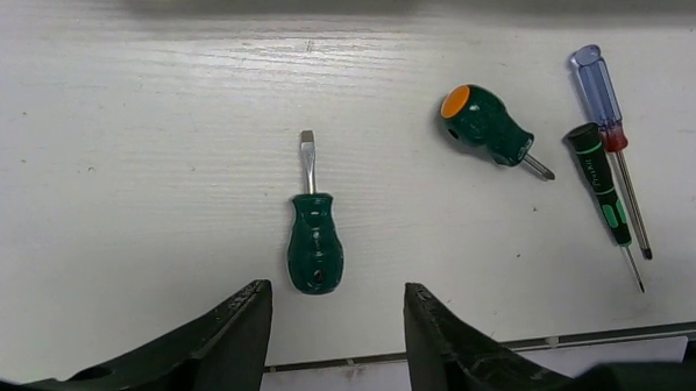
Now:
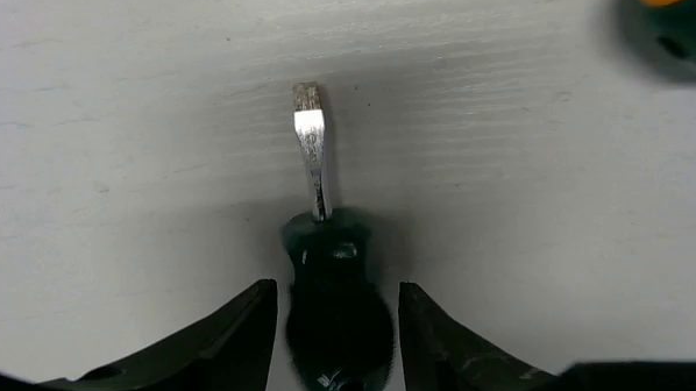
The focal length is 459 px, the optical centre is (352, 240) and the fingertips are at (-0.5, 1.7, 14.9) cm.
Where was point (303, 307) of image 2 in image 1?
[297, 237]
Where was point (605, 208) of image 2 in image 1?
[436, 208]
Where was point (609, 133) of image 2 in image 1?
[436, 172]
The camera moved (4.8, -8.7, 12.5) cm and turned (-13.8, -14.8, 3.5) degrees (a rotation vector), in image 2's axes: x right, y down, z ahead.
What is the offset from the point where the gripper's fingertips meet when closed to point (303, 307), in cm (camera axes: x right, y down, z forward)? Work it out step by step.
In image 1: (297, 237)
Lens distortion: small
Without the rotation = (297, 237) rotated by (13.8, 14.8, -3.5) degrees = (413, 123)
Shift in y = 123 - 307 = -184 px
Pixels from centre = 123 - 240 = -117 px
Depth = (focal length × move down - pixels from centre × move ahead) / shift = (459 × (-8.7) - (-117) × 12.5) / (-184) = (-3993.3 - (-1462.5)) / (-184) = -2530.8 / (-184) = 13.8 cm
Right of the camera = (x - centre x) × depth / focal length = (303 - 352) × 13.8 / 459 = -1.5 cm
Down from the camera = (y - centre y) × depth / focal length = (307 - 240) × 13.8 / 459 = 2.0 cm
From the fingertips = (right, down, depth) - fingertips = (-1.5, 2.0, 13.8) - (-0.5, 1.7, 14.9) = (-1.0, 0.3, -1.1) cm
Between the fingers? yes
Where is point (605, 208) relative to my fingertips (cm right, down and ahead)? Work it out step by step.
In image 1: (436, 208)
Lens distortion: small
Without the rotation = (436, 208) rotated by (13.8, 14.8, -3.5) degrees = (570, 74)
Shift in y = 74 - 208 = -134 px
Pixels from centre = 74 - 240 = -166 px
Depth = (focal length × move down - pixels from centre × move ahead) / shift = (459 × (-8.7) - (-166) × 12.5) / (-134) = (-3993.3 - (-2075)) / (-134) = -1918.3 / (-134) = 14.3 cm
Right of the camera = (x - centre x) × depth / focal length = (605 - 352) × 14.3 / 459 = 7.9 cm
Down from the camera = (y - centre y) × depth / focal length = (208 - 240) × 14.3 / 459 = -1.0 cm
From the fingertips = (right, down, depth) - fingertips = (7.9, -1.0, 14.3) - (-0.5, 1.7, 14.9) = (8.4, -2.7, -0.6) cm
Between the fingers? no
